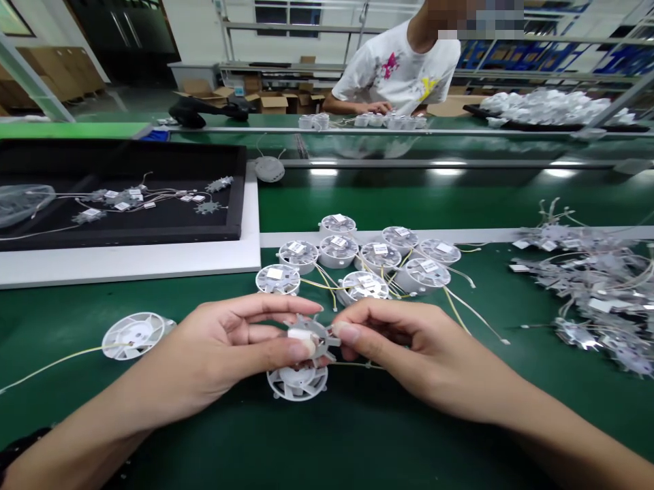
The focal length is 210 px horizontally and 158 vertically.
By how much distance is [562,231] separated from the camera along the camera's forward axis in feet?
1.23

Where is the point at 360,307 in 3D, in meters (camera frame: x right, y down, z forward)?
(0.022, 0.058, 0.154)

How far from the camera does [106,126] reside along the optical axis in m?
0.56

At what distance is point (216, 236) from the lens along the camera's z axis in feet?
0.90

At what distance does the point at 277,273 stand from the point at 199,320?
108mm

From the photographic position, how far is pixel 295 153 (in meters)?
0.60

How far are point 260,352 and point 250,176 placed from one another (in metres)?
0.45

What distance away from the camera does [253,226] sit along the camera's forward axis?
1.035 feet

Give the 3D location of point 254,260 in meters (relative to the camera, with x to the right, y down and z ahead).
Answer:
(-0.095, 0.027, 0.263)

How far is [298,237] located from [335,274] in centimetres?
9.7

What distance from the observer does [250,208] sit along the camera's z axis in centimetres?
34.8

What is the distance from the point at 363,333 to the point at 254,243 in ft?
0.67

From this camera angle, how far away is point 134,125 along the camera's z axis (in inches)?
23.54

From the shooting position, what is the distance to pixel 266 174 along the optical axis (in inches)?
16.65

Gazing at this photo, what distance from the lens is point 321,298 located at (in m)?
0.27

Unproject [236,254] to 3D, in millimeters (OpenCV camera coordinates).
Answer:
(-121, 17, 263)
